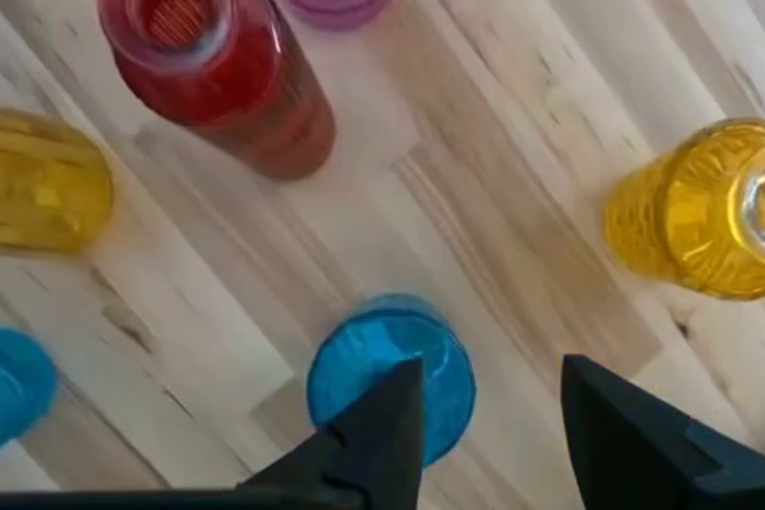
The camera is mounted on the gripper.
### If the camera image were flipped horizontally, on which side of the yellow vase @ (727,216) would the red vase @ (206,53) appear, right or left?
right

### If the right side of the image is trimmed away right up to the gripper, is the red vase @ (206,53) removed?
no

